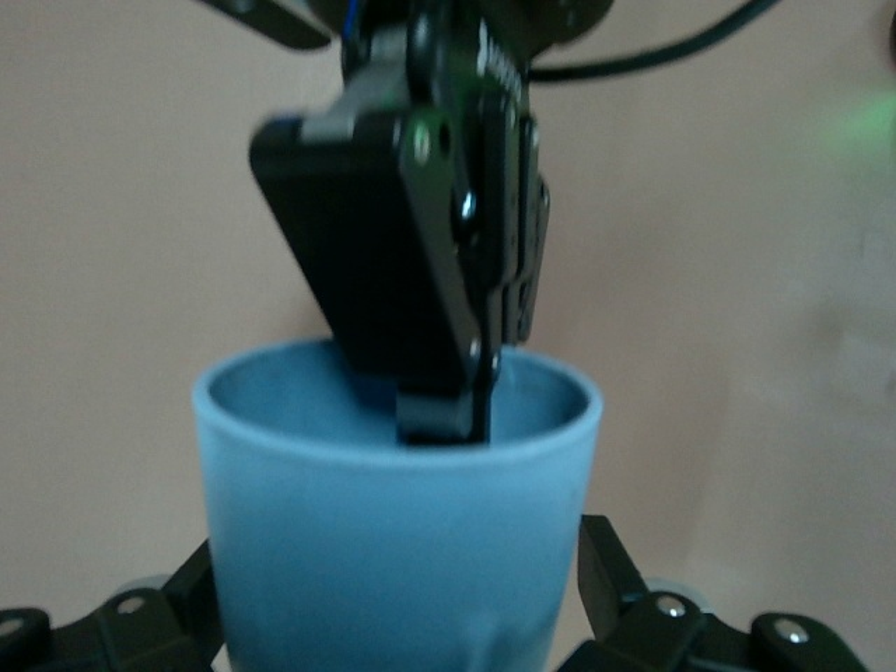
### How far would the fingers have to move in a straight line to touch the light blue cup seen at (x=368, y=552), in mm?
roughly 75 millimeters

